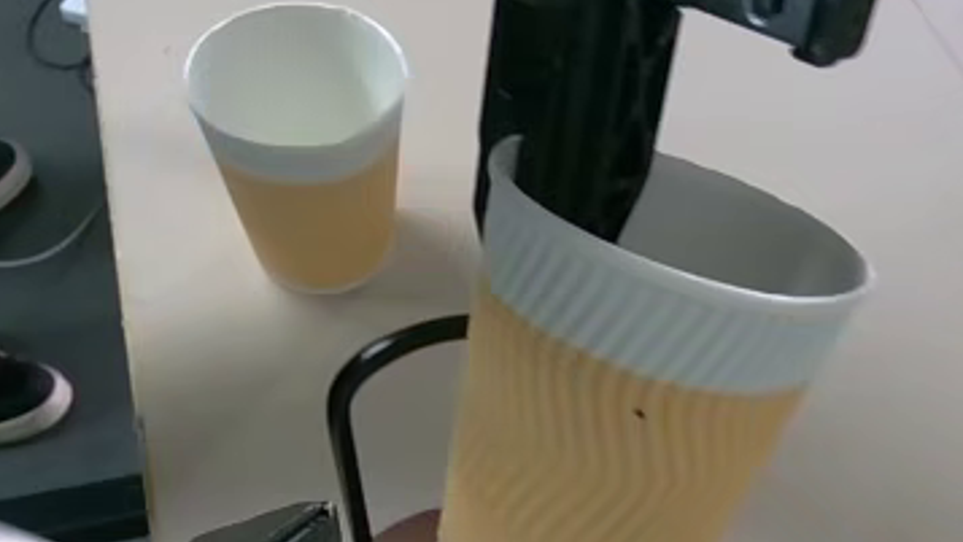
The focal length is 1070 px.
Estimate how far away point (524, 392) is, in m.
0.193
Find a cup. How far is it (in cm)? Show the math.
Position in the image: (292, 84)
Edges: (211, 148), (397, 148)
Size in the image = 397 − 211 = 186 px
Actual size ≈ 6.1 cm
Depth = focal length × actual size / size in the image = 1070 × 6.1 / 186 = 35.1 cm
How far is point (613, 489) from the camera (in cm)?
19.7
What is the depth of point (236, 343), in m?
0.397
